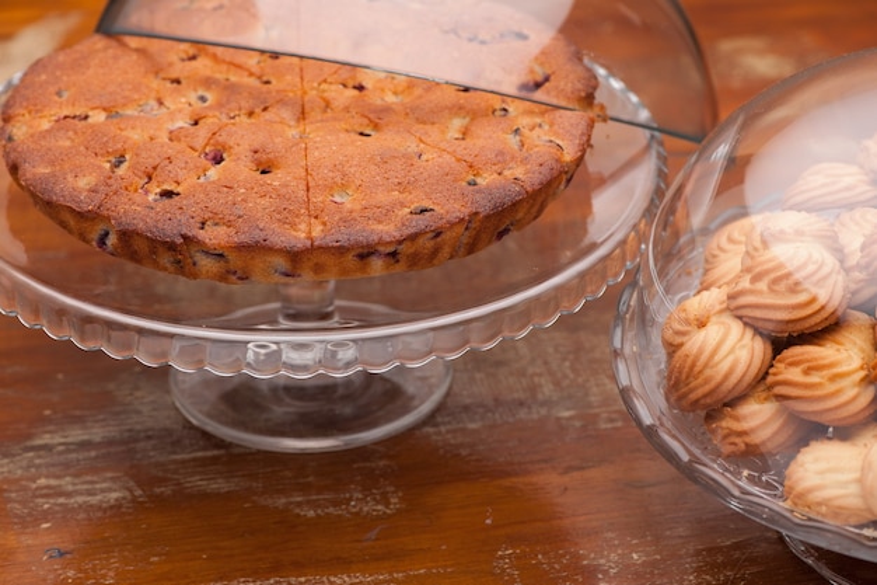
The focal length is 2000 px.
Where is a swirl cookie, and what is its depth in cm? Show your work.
Position in the image: (755, 425)
Endpoints: (705, 424), (818, 427)
Size in pixels = sqrt((818 - 705)^2 + (427 - 424)^2) = 113 px
Real size: about 4.6 cm
Depth = focal length * real size / size in pixels = 2000 * 4.6 / 113 = 81.4 cm
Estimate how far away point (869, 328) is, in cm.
81.3
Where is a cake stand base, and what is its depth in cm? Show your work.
Position in the image: (311, 407)
Endpoints: (180, 410), (440, 401)
Size in pixels = sqrt((440 - 180)^2 + (410 - 401)^2) = 260 px
Real size: about 12.9 cm
Depth = focal length * real size / size in pixels = 2000 * 12.9 / 260 = 99.2 cm
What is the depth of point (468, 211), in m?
0.885
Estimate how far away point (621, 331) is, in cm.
89.5
